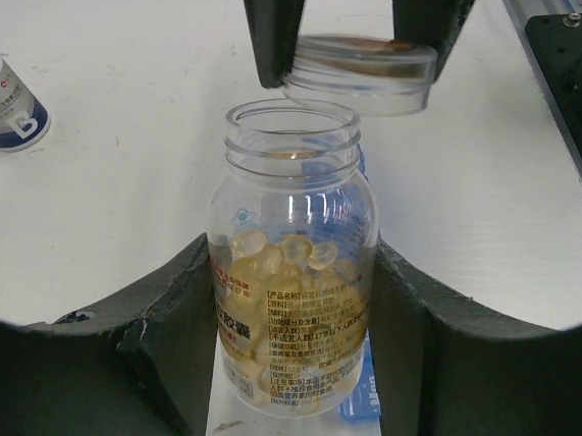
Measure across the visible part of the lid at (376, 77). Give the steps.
Physical size ≈ 3.5 cm
Edge pixels: (292, 66), (431, 85)
Size in pixels = √((431 - 292)² + (85 - 66)²) = 140 px
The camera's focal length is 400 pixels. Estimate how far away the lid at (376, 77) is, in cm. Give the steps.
Depth = focal length × physical size / size in pixels = 400 × 3.5 / 140 = 10.0 cm
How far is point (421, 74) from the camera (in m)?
0.098
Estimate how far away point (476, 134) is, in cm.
30.3
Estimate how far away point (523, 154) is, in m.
0.291
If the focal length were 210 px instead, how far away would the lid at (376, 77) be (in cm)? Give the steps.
Depth = focal length × physical size / size in pixels = 210 × 3.5 / 140 = 5.2 cm
